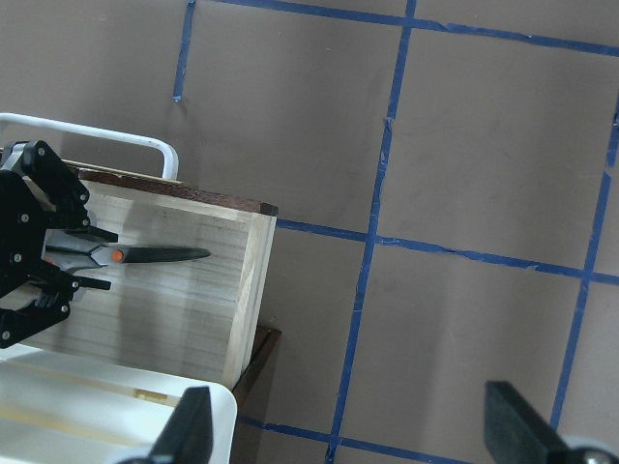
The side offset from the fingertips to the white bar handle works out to 268 mm left.
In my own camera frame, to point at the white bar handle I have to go up.
